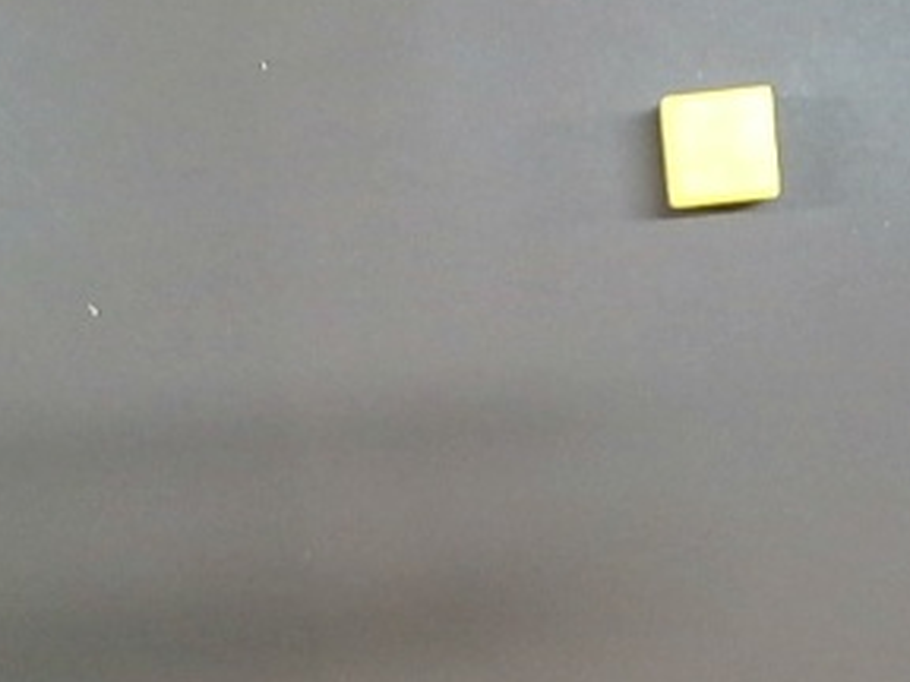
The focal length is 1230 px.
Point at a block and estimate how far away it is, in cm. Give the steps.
Location: (721, 162)
Edge pixels: (714, 89), (726, 205)
Apparent span = √((726 − 714)² + (205 − 89)²) = 117 px
Real span ≈ 5.2 cm
Depth = focal length × real span / apparent span = 1230 × 5.2 / 117 = 54.7 cm
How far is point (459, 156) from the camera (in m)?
0.597
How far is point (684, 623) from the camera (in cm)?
64.4
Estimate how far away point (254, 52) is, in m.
0.588
